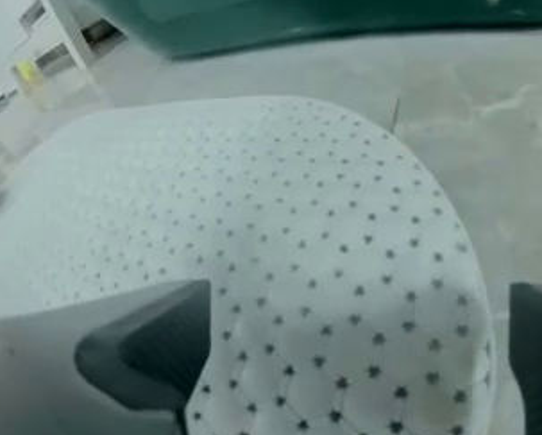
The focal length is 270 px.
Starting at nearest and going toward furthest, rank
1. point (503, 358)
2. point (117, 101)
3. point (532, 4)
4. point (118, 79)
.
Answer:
point (503, 358)
point (532, 4)
point (117, 101)
point (118, 79)

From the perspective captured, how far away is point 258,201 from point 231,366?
0.096 metres

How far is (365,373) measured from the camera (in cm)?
10.7

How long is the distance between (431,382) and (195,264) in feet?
0.450

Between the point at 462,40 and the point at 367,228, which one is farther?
the point at 462,40

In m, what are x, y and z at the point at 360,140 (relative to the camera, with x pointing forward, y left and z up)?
(0.178, -0.062, 0.054)

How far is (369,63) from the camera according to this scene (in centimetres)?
23.4

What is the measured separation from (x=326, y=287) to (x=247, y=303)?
0.136ft

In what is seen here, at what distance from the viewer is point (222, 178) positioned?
20.6 cm

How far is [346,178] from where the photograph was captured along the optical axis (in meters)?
0.166

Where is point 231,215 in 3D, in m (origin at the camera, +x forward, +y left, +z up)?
(0.182, 0.026, 0.001)

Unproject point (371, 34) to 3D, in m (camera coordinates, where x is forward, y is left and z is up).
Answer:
(0.266, -0.114, 0.224)

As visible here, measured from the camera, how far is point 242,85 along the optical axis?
11.62 inches

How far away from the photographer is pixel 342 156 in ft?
0.578

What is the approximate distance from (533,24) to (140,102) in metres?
0.549

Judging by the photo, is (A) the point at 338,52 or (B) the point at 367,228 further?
(A) the point at 338,52

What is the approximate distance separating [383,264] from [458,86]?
0.172 metres

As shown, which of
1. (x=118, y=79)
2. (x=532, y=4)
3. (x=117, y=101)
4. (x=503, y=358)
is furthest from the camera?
(x=118, y=79)

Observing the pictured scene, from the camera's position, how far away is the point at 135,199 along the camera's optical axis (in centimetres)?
23.2

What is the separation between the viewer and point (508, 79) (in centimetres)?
15.3

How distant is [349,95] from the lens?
21.7 centimetres
